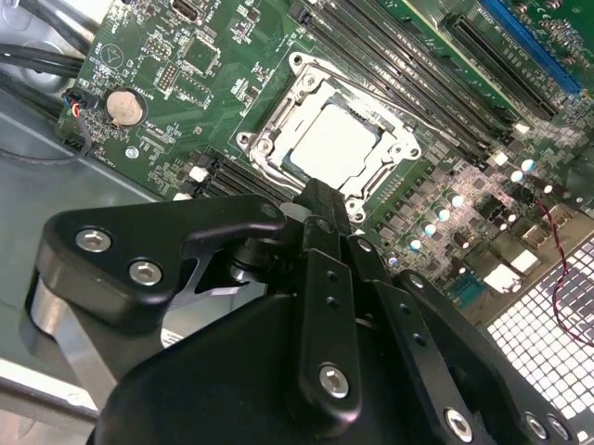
1. Roughly how far is the cpu @ (x=339, y=144) from the metal-framed socket @ (x=269, y=144) in the actual scene? Use millimetres.
43 millimeters.
2. Roughly how far is the spot at pixel (x=537, y=308) from the spot at pixel (x=543, y=96) in the actual scene? Use millimetres.
135 millimeters.
3. Roughly how far is the spot at pixel (x=376, y=115) from the spot at pixel (x=278, y=388) in the actual scene? Use millimetres.
194 millimeters.
4. Roughly how far is the spot at pixel (x=87, y=265) from the spot at pixel (x=282, y=47) in the actual scene? Use millimetres.
181 millimeters.
5. From the camera's point of view, how much farther is the metal-framed socket @ (x=269, y=144) than the spot at pixel (x=278, y=388)? Use millimetres.
162 millimeters.
